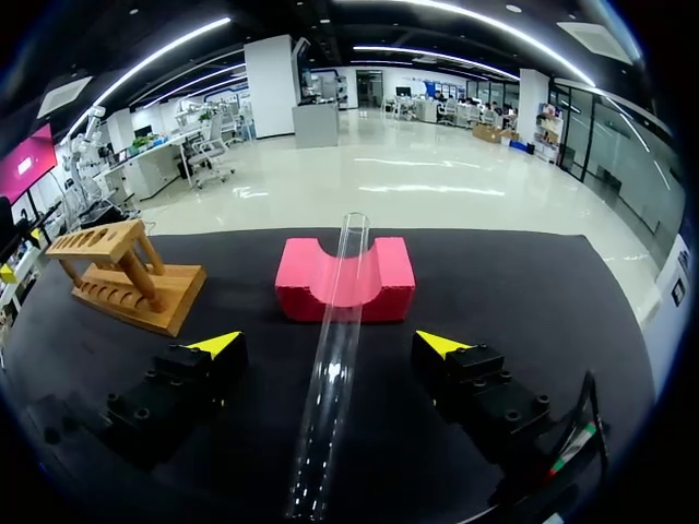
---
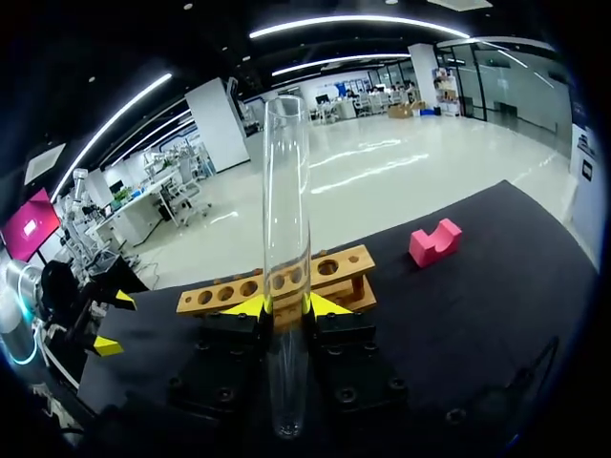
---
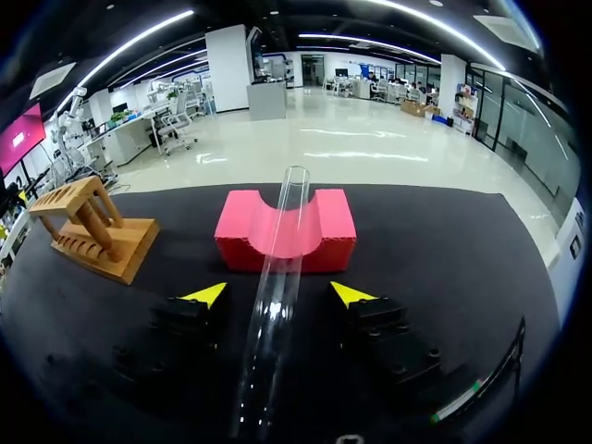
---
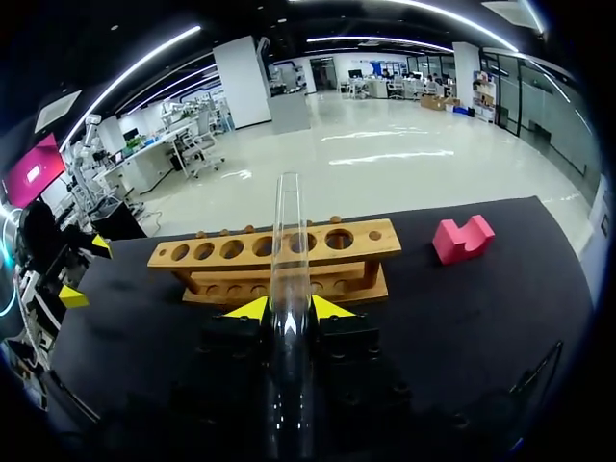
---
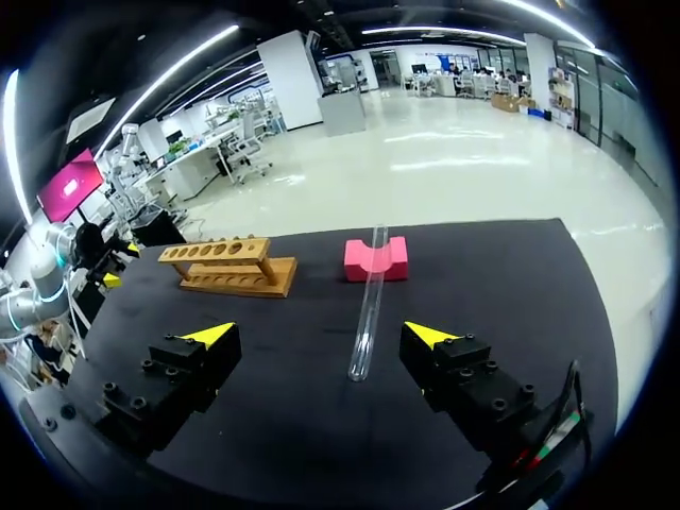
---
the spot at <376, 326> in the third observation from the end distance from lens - 6.5 centimetres
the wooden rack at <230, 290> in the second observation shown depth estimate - 22.0 centimetres
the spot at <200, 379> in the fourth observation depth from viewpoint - 5.3 centimetres
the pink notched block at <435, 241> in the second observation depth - 24.3 centimetres
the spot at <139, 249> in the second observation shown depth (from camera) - 267.3 centimetres
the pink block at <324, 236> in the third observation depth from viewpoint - 10.4 centimetres
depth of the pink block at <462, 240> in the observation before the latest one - 17.4 centimetres
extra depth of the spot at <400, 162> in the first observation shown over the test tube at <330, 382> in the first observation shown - 267.6 centimetres
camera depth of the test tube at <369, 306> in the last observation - 26.4 centimetres
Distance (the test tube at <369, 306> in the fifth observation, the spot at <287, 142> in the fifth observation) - 434.4 centimetres
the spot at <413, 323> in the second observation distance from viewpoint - 18.6 centimetres
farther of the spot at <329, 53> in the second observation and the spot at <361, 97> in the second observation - The spot at <361, 97> in the second observation
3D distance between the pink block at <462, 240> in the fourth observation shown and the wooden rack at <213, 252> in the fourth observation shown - 26.3 centimetres
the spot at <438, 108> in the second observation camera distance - 386.8 centimetres
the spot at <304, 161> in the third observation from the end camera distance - 201.5 centimetres
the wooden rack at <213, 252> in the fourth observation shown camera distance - 16.7 centimetres
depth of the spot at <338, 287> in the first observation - 14.0 centimetres
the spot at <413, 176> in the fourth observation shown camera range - 180.3 centimetres
